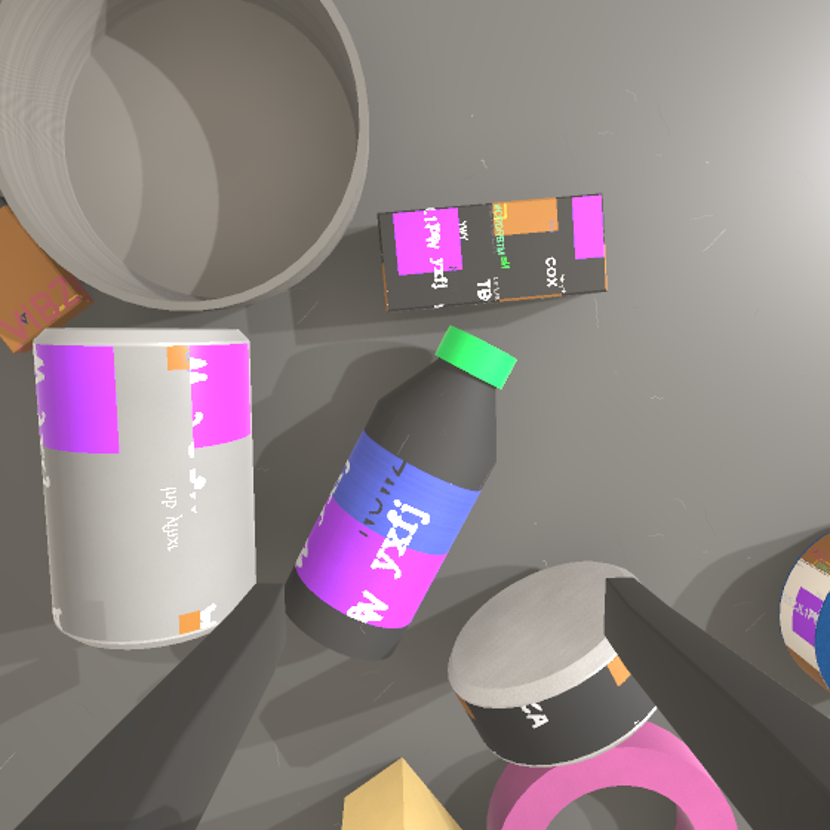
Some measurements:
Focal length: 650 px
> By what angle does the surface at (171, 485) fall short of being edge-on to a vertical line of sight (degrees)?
63
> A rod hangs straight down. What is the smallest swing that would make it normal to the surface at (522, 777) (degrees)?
90
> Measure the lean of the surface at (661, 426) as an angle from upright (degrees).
90
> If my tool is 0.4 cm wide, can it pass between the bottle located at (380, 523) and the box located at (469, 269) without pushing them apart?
Yes
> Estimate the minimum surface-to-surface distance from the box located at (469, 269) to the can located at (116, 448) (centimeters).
5.4
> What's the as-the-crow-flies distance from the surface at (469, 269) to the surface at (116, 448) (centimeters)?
14.1
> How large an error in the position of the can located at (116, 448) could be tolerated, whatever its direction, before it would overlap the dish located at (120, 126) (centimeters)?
0.7
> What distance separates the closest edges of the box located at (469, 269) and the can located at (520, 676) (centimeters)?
11.1
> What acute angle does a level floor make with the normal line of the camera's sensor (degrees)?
82
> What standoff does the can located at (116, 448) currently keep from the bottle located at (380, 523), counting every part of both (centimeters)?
1.0
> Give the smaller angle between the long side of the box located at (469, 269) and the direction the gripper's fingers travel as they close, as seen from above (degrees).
5
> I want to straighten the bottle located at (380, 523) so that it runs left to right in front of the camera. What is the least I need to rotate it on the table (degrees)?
63
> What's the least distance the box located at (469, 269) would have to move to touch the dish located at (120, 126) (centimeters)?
0.8
